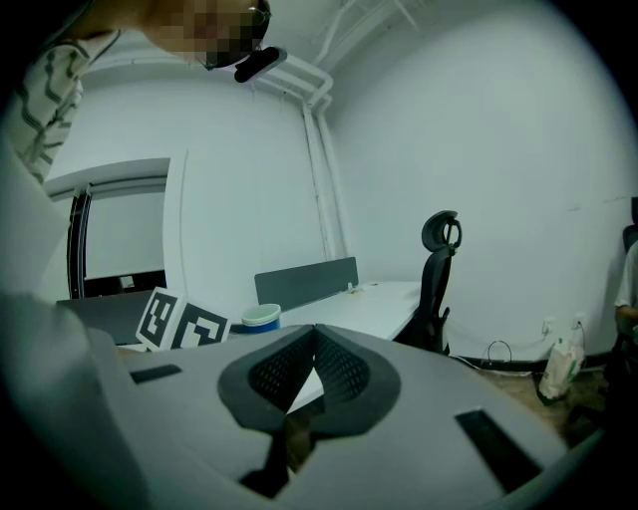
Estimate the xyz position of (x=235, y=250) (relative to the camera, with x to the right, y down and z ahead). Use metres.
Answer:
(-0.484, -0.015, 0.827)

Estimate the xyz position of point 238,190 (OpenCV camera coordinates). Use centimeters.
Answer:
(-51.1, -40.3, 87.1)

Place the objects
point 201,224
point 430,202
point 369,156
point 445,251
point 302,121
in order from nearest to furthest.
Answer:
point 445,251, point 201,224, point 430,202, point 369,156, point 302,121

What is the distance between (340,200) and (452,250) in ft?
3.283

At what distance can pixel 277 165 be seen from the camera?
106.0cm

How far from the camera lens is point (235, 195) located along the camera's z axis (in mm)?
857

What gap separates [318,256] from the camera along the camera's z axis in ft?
3.861

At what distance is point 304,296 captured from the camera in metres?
0.917

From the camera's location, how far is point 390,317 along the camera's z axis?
56.4 cm

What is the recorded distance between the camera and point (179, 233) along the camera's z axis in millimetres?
638

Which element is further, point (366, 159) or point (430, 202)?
point (366, 159)

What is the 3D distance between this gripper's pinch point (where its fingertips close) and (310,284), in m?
0.858

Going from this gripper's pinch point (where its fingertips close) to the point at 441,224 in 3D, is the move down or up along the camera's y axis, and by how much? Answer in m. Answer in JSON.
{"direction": "up", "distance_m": 0.173}

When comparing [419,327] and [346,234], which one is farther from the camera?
[346,234]

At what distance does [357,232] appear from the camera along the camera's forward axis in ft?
4.287

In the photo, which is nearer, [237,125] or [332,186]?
[237,125]

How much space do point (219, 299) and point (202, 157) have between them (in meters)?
0.893

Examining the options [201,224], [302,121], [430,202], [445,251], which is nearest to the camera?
[445,251]

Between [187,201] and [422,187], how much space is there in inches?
59.32

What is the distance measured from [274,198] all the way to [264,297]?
67.4cm

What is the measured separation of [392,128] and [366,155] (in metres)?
0.324

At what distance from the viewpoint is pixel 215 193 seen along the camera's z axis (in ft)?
2.564

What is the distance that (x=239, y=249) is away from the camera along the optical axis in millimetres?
840

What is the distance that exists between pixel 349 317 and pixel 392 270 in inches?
26.54

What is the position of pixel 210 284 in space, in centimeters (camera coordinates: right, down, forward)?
(-58.5, 17.2, 71.7)

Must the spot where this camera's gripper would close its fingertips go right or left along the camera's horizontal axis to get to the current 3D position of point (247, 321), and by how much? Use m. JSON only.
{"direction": "left", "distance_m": 0.112}

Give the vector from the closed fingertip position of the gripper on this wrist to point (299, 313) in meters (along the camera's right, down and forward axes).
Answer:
(-0.094, 0.279, 0.689)
